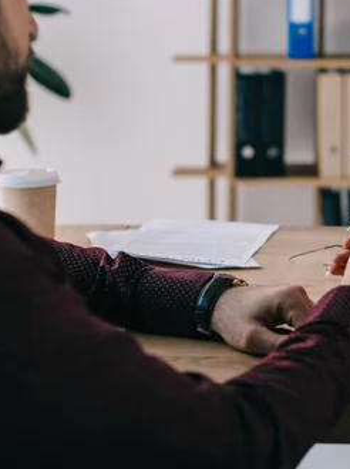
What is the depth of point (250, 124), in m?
3.52
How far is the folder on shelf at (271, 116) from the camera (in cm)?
352.5
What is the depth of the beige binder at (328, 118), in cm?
352.0
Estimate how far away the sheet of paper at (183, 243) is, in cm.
170.0
